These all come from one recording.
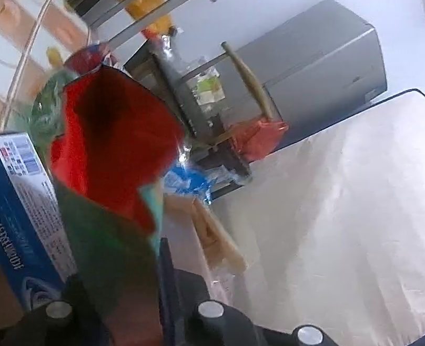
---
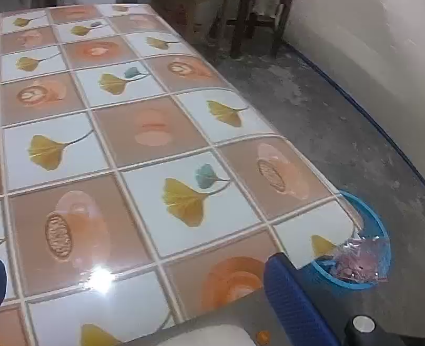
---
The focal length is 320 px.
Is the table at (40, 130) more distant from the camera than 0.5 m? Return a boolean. False
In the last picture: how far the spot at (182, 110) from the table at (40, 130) My estimate is 0.16 m.
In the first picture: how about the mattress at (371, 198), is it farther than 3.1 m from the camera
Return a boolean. False
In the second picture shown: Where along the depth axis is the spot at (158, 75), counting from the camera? It's about 0.40 m away.
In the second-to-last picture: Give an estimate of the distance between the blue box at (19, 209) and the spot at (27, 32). ~0.28 m
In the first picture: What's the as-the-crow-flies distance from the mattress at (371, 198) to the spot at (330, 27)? I'd say 1.16 m.
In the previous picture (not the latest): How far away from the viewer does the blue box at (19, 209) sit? Looks like 0.16 m.
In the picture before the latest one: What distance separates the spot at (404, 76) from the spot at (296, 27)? Roughly 1.19 m in a straight line.
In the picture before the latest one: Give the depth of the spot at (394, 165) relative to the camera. About 1.77 m.
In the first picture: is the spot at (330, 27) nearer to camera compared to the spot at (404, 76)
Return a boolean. True
